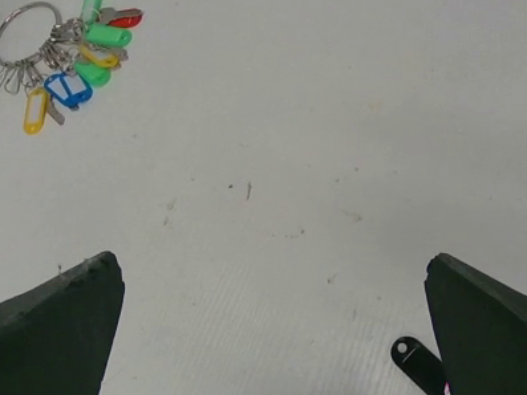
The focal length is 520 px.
### Before grasping the black-tagged key seen at column 420, row 370, does the gripper need to go left?
A) No B) Yes
A

### How far forward must the end effector still travel before its fingertips draw level with the black-tagged key seen at column 420, row 370?
A) 9 centimeters B) 5 centimeters C) 2 centimeters
B

